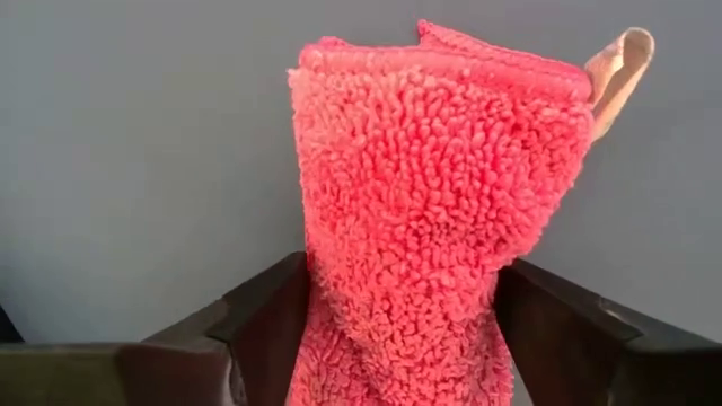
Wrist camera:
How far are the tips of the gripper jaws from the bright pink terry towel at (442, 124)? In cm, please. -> 4.9 centimetres
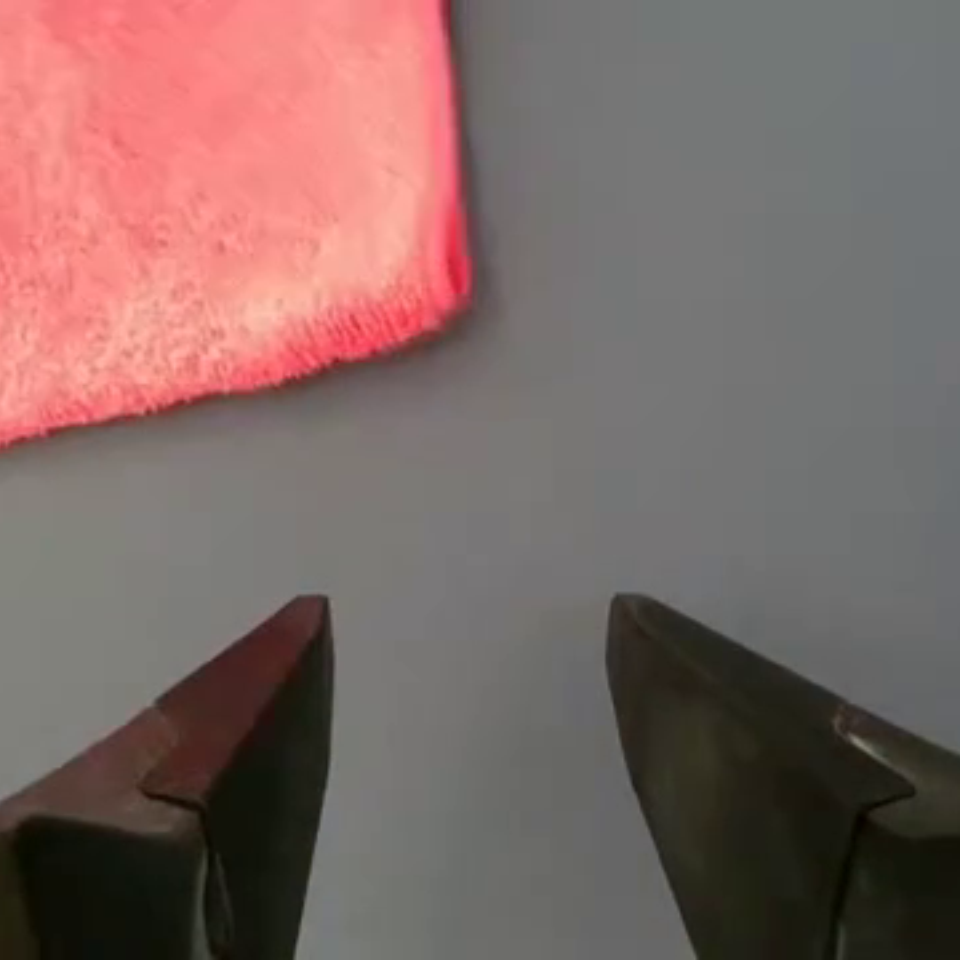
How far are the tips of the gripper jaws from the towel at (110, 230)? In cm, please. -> 16.6 centimetres
